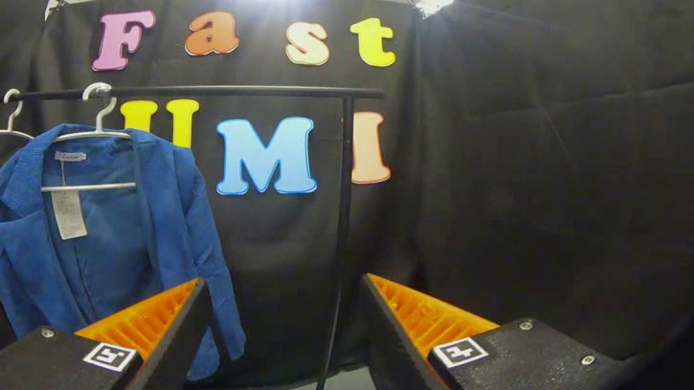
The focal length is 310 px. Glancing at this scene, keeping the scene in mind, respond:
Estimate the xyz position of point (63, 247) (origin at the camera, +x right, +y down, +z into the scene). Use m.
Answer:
(-0.418, 0.120, 0.318)

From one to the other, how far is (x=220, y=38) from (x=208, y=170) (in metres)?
0.610

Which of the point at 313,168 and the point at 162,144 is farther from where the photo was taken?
the point at 313,168

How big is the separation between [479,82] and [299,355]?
133.1cm

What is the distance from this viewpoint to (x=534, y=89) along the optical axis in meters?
0.673

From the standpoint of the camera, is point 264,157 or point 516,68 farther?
point 264,157

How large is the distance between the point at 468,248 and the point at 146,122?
123.6 centimetres

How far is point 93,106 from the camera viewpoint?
875 mm

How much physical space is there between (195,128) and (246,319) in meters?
0.822

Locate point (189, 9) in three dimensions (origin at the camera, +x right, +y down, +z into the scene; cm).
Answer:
(-63.9, -87.7, 93.5)

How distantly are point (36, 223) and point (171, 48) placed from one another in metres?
1.041

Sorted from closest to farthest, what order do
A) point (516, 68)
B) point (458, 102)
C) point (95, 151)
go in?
1. point (95, 151)
2. point (516, 68)
3. point (458, 102)

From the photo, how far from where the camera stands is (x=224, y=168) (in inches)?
39.70

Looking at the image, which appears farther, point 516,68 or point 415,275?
point 415,275

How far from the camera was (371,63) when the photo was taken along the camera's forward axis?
115.2 centimetres

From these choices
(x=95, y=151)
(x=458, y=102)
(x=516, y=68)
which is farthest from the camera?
(x=458, y=102)

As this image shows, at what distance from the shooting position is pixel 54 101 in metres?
0.786

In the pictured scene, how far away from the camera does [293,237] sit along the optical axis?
107.0 centimetres

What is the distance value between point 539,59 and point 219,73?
108.9cm

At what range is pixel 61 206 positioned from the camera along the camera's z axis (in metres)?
0.318

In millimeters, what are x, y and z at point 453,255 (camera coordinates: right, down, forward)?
(368, 244, 1000)

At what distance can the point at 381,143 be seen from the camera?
3.807ft

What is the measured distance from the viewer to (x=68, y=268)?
0.325 meters
